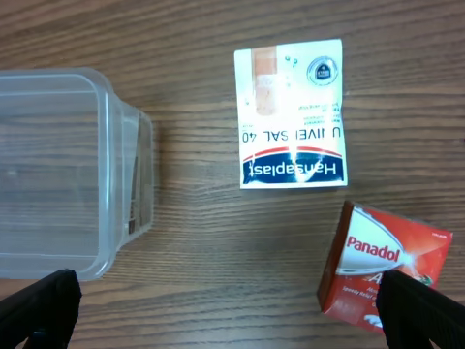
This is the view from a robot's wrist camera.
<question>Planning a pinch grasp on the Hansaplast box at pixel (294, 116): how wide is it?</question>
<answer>7.4cm.</answer>
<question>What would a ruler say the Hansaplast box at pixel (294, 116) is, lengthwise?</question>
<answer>10.6cm.</answer>
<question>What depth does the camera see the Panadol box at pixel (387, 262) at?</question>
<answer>22.8cm.</answer>
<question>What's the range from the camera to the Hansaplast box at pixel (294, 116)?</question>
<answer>23.1cm.</answer>
